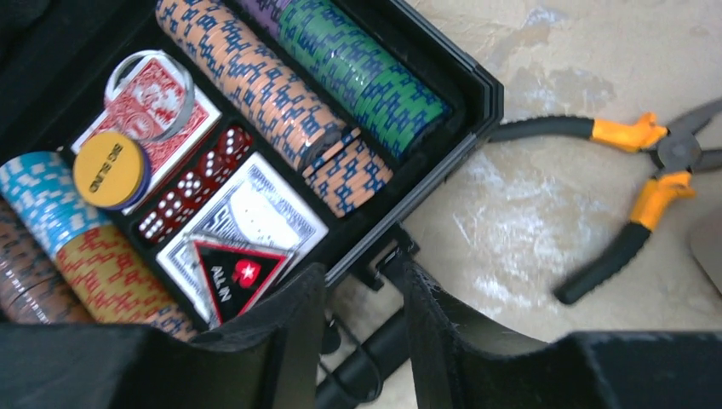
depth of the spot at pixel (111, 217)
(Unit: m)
0.236 meters.
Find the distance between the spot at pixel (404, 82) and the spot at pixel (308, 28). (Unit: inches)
~2.4 inches
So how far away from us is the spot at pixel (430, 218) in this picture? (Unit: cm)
I'd estimate 22.8 centimeters.
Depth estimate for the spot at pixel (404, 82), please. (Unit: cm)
Roughly 19.2 centimeters from the viewpoint.
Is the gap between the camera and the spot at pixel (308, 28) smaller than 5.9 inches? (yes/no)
no
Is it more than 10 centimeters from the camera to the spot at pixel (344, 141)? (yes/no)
yes
